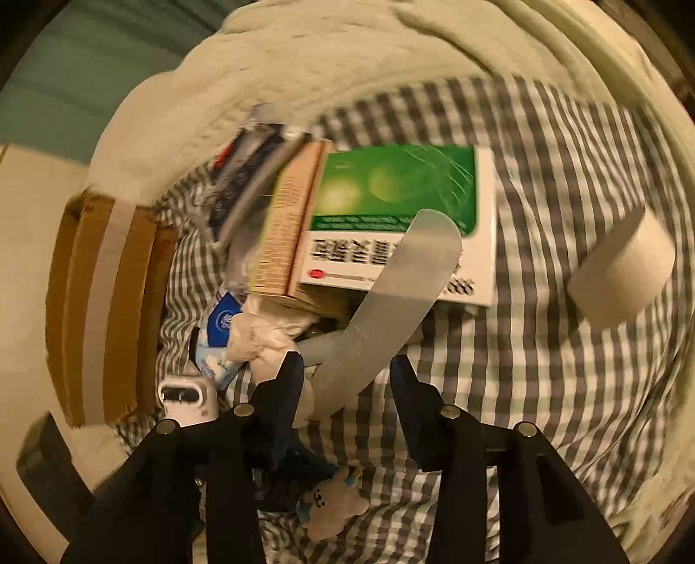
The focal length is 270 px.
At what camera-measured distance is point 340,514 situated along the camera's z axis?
0.532ft

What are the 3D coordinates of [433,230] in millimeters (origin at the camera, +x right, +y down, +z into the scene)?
(32, -23, 96)

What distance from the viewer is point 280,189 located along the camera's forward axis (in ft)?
0.470

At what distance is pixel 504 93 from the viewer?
0.125 meters

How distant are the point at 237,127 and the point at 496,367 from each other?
0.307 meters

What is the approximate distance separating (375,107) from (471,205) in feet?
0.415

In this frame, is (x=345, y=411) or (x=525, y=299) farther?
(x=345, y=411)

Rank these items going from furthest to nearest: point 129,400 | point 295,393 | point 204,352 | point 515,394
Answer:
1. point 129,400
2. point 204,352
3. point 515,394
4. point 295,393

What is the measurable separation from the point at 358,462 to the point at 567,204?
9.16 inches

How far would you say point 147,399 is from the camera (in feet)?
0.877

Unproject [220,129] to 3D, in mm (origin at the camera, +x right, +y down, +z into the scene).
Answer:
(-140, -178, 230)

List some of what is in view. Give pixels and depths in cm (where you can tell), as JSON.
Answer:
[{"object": "white tape roll", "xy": [620, 273]}, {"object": "blue packet", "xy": [221, 321], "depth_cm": 19.9}, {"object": "flat grey curved strip", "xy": [391, 294], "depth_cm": 10.4}, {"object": "brown box", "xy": [287, 234], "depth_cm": 13.3}, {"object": "small bear toy", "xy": [330, 503], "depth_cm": 16.8}]

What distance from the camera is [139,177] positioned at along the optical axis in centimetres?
32.4

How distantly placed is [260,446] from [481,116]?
22.2 centimetres

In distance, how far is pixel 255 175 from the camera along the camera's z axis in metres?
0.150

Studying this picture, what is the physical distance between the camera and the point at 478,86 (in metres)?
0.130

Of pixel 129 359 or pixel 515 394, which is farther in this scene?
pixel 129 359

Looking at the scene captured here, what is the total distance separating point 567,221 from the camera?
0.430 ft
